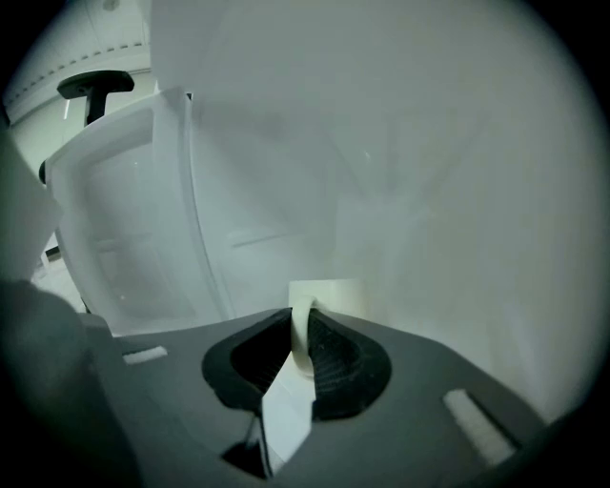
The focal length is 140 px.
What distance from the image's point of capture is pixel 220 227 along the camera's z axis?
0.450 feet

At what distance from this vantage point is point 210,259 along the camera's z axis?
14.4 centimetres

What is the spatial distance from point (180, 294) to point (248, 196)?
0.155 metres

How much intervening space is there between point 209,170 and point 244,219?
6.2 cm

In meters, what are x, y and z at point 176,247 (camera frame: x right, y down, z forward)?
(-0.138, 0.008, 0.128)

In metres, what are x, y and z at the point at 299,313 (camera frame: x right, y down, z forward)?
(-0.002, 0.056, 0.102)

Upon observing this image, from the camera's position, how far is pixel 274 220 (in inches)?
5.65

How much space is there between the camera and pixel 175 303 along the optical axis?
148 mm

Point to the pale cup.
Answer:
[334,294]

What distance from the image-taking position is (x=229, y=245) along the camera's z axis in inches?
5.65

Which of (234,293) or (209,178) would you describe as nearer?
(209,178)

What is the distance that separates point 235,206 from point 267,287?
0.324 ft

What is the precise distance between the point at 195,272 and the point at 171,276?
1.39 inches

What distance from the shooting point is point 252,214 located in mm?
137

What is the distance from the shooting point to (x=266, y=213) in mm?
140

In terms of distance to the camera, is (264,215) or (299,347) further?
(264,215)

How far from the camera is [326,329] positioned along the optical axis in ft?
0.259

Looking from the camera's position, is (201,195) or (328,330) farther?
(201,195)
